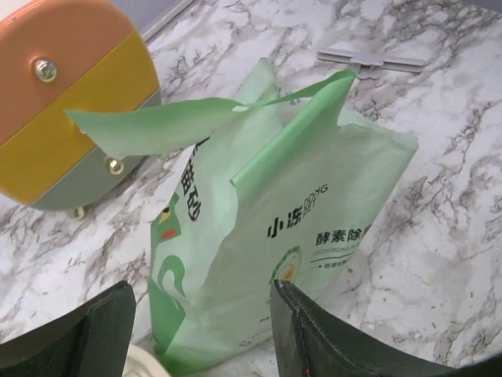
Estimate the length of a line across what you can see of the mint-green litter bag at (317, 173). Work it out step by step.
Real span ≈ 23.1 cm
Edges: (152, 234), (413, 138)
Span in pixels = √((413 - 152)² + (234 - 138)²) = 278 px
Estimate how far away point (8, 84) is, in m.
0.351
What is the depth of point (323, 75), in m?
0.564
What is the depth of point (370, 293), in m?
0.427
